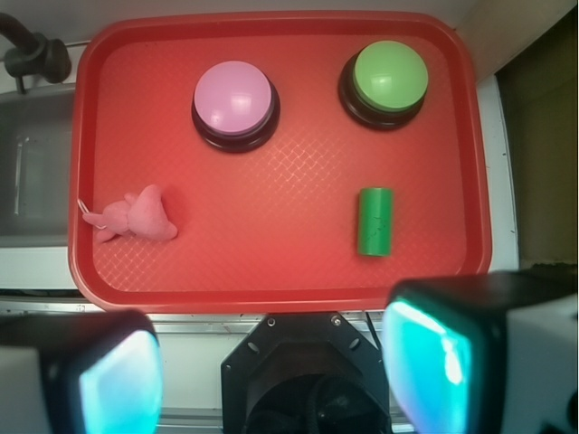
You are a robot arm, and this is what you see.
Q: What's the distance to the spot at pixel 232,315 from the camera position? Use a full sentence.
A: The spot at pixel 232,315 lies at roughly 279 millimetres from the camera.
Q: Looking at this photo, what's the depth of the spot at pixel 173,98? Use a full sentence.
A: The spot at pixel 173,98 sits 295 millimetres from the camera.
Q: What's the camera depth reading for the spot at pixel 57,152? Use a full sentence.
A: The picture puts the spot at pixel 57,152 at a depth of 301 millimetres.
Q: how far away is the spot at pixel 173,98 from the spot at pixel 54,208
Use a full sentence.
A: The estimated distance from the spot at pixel 173,98 to the spot at pixel 54,208 is 168 millimetres.
